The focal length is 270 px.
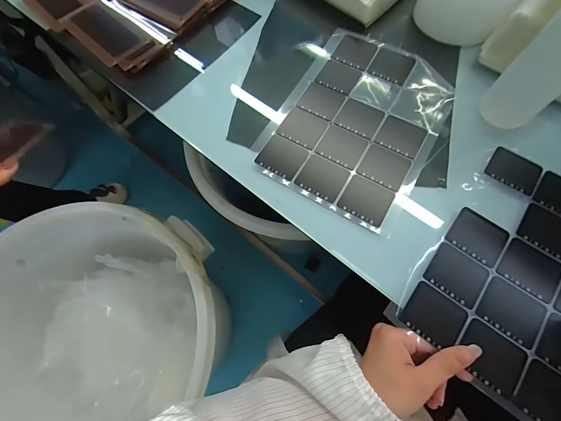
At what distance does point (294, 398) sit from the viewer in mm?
274

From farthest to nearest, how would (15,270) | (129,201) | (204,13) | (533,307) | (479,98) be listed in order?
1. (129,201)
2. (15,270)
3. (204,13)
4. (479,98)
5. (533,307)

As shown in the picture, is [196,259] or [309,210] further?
[196,259]

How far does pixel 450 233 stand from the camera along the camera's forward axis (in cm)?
30.3

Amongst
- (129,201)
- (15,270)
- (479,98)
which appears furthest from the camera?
(129,201)

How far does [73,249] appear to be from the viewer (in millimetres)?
657

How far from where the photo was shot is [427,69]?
1.265 feet

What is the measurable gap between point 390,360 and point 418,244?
12.3 centimetres

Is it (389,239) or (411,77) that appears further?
(411,77)

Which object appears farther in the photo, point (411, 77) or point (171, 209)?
point (171, 209)

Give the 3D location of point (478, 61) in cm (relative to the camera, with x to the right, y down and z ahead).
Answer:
(28.5, -21.5, 38.6)

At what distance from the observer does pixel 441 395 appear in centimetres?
25.8

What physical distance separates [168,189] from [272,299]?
67.1 centimetres

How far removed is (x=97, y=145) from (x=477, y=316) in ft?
4.661

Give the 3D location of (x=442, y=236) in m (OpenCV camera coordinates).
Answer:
(0.182, 0.030, 0.301)

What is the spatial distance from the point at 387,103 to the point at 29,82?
1808 mm

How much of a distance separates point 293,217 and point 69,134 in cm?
130.6

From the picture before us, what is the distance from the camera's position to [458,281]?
28.0 centimetres

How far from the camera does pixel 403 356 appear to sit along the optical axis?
256mm

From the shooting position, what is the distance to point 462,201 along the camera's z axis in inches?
14.84

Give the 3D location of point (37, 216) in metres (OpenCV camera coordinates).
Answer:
(-0.531, 0.014, 0.586)

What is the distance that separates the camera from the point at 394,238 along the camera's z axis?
0.988ft

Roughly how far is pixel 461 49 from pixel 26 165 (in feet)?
4.571
